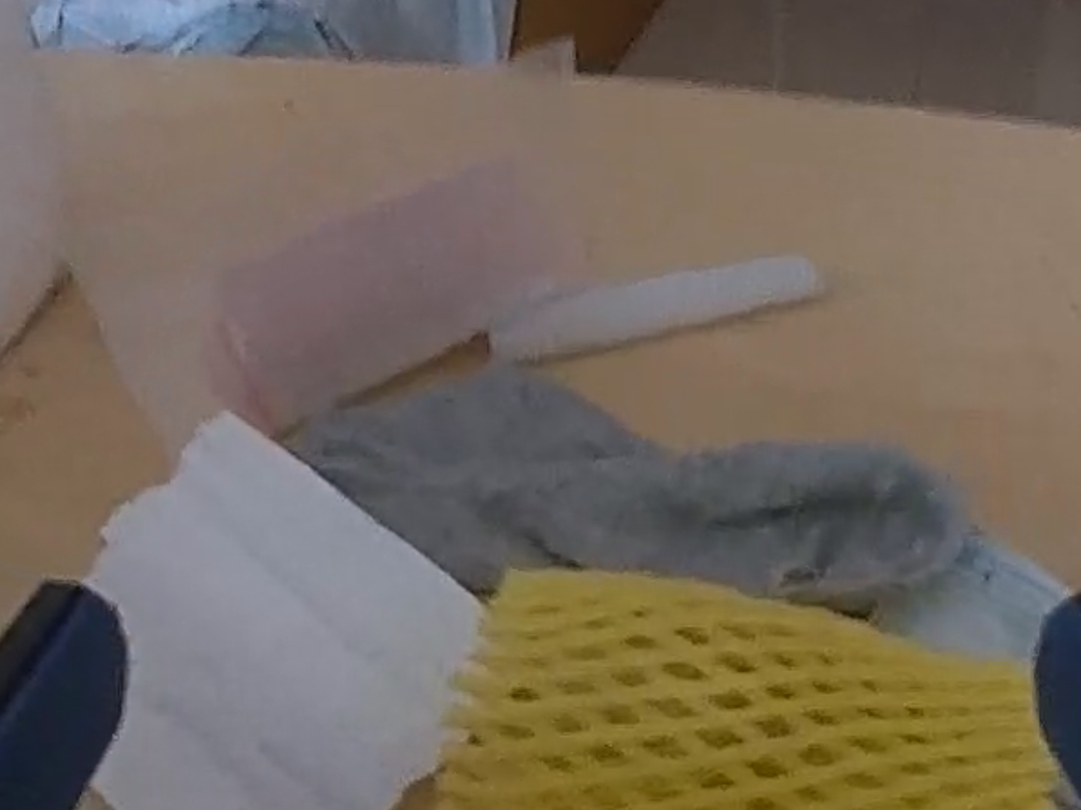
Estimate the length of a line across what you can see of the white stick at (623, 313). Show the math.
Real span: about 10.9 cm
Endpoints: (487, 341), (819, 274)
Span in the image = sqrt((819 - 487)^2 + (341 - 274)^2) = 339 px
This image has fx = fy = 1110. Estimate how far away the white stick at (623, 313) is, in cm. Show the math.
Distance = focal length * real span / span in the image = 1110 * 10.9 / 339 = 35.7 cm
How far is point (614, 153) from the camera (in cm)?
44.0
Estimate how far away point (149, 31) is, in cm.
134.2
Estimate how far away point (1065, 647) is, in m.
0.098
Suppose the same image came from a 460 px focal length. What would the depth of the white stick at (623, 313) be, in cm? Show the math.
Distance = focal length * real span / span in the image = 460 * 10.9 / 339 = 14.8 cm
